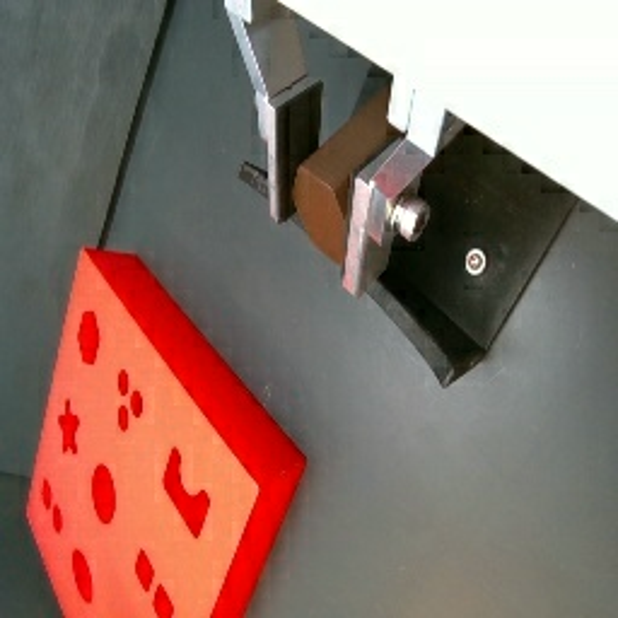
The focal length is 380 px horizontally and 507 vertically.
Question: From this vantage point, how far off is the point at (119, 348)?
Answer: 0.286m

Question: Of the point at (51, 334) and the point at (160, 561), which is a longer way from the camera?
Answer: The point at (51, 334)

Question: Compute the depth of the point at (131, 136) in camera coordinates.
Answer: 0.360m

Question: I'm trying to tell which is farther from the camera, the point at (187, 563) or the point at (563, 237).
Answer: The point at (187, 563)

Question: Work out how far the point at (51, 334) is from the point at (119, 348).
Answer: 0.184m

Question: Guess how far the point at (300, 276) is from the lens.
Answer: 0.254m

